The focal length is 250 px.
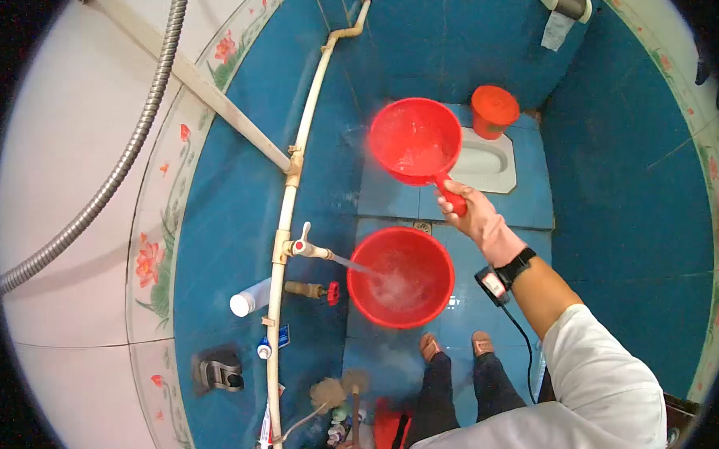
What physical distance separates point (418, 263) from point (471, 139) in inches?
30.50

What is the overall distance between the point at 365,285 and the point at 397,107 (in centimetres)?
71.0

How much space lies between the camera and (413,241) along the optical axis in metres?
0.85

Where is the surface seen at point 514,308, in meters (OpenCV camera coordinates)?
(0.246, 0.135, 0.320)

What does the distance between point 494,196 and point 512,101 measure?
505mm

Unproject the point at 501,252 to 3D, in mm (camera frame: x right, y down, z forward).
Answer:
(224, 44, 341)

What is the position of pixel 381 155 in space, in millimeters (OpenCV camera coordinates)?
(50, -163, 564)

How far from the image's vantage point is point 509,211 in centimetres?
106.8

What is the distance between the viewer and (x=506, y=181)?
42.67 inches

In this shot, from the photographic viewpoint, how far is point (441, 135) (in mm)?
596

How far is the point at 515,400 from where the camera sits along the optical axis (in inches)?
22.68

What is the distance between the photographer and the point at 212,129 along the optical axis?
11.64 inches

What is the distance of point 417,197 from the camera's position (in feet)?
3.89

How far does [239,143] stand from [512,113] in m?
1.12

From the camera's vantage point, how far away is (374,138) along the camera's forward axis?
0.55 m

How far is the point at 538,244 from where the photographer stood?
3.244ft

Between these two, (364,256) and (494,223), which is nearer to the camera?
(494,223)

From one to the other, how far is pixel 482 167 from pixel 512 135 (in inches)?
10.76

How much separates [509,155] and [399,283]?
0.89m
